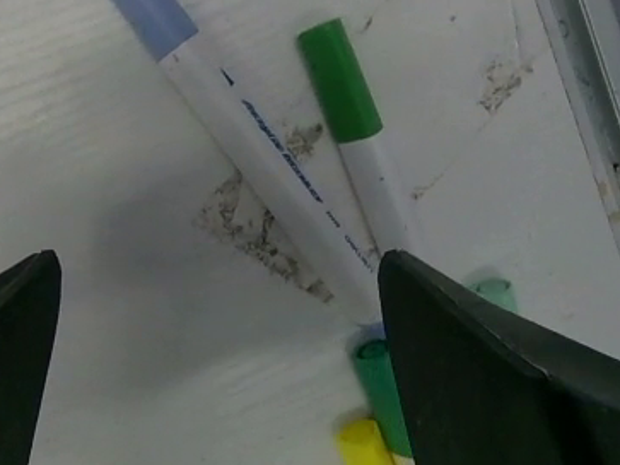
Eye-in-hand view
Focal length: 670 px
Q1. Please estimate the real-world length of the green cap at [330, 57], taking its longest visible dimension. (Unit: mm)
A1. About 30 millimeters

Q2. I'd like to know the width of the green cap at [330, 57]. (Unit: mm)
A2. About 12 millimeters

